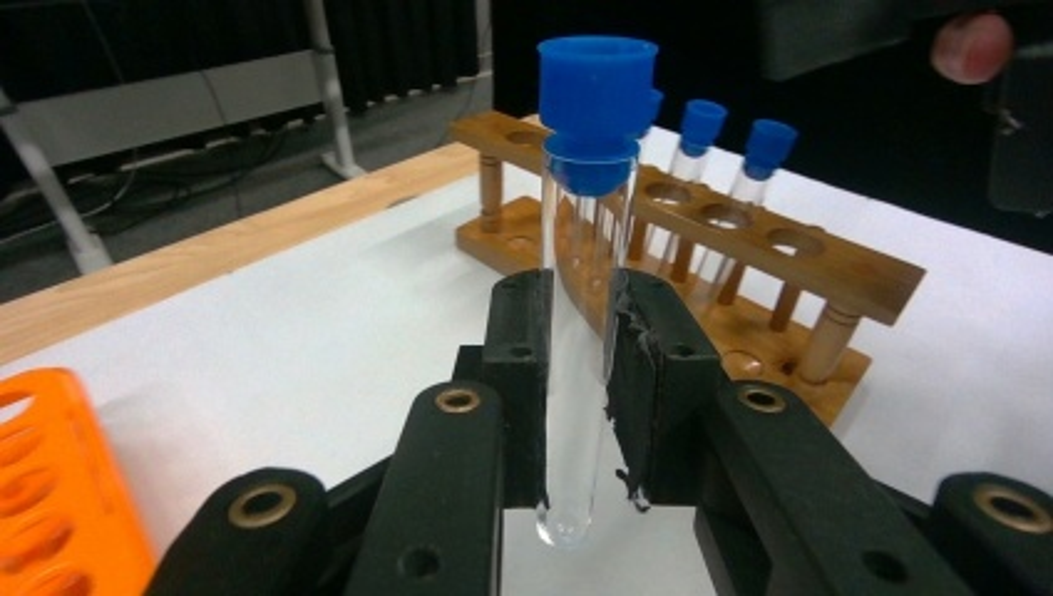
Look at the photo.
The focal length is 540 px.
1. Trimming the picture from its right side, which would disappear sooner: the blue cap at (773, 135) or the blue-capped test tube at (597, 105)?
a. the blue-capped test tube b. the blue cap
b
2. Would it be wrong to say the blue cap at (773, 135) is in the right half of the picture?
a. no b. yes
a
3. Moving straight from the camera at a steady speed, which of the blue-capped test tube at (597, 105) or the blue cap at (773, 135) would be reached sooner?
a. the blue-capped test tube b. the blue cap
a
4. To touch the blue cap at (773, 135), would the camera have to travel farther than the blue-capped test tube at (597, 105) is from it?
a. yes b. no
a
